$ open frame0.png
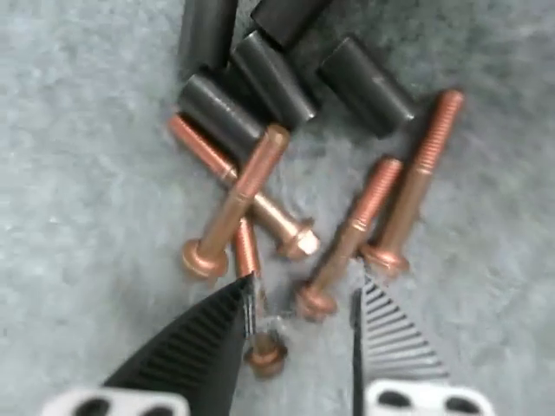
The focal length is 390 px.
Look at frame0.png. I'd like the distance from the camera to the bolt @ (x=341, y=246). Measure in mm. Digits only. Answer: 164
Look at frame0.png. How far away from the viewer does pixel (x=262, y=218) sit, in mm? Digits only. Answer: 166
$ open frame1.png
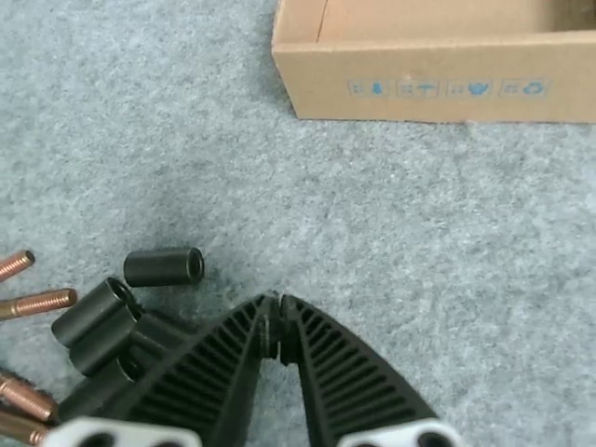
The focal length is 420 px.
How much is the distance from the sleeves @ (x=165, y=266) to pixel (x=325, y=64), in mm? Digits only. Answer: 118
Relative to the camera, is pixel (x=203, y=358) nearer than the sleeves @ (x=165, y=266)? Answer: yep
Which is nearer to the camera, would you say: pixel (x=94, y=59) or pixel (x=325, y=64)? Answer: pixel (x=325, y=64)
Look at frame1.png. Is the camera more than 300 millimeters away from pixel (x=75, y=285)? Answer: nope
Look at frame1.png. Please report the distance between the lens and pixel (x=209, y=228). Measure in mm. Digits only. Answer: 216
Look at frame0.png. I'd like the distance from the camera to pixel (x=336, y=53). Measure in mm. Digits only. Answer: 133
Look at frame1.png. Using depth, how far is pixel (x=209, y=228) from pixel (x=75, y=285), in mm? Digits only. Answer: 76
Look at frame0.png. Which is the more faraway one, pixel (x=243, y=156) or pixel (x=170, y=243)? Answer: pixel (x=170, y=243)
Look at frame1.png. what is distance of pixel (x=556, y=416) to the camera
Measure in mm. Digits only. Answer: 154
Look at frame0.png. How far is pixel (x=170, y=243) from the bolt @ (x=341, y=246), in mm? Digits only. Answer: 82
